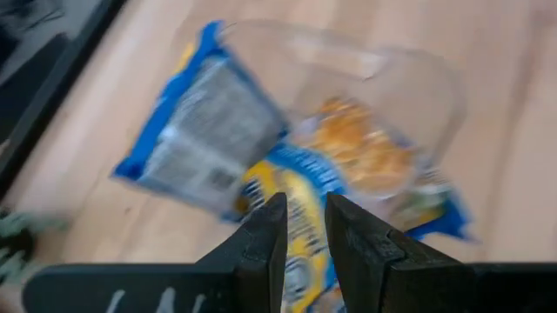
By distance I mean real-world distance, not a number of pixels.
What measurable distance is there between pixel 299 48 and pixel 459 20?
0.162 meters

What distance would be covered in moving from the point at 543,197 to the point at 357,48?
0.684ft

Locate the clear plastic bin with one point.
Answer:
(383, 96)

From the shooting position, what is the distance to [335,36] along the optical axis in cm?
30.6

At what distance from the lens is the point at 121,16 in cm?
39.2

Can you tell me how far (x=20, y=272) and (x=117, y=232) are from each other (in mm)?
89

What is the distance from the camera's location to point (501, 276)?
0.035 meters

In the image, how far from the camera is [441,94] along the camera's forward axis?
0.261 meters

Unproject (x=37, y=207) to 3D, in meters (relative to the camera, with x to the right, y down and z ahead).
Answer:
(-0.279, 0.055, 0.320)

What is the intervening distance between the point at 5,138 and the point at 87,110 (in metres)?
0.107

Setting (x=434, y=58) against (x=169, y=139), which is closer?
(x=169, y=139)

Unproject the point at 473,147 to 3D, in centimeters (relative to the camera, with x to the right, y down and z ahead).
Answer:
(16.6, -1.0, 24.1)

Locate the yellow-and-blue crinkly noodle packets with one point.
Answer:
(287, 186)

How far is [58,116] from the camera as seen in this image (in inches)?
14.10

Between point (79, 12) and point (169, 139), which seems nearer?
point (169, 139)

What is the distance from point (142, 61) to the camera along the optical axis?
35.7 cm

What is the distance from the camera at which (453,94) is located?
0.259 m

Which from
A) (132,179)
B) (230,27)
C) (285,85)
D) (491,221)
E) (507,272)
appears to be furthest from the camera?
(230,27)

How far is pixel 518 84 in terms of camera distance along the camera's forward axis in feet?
0.817
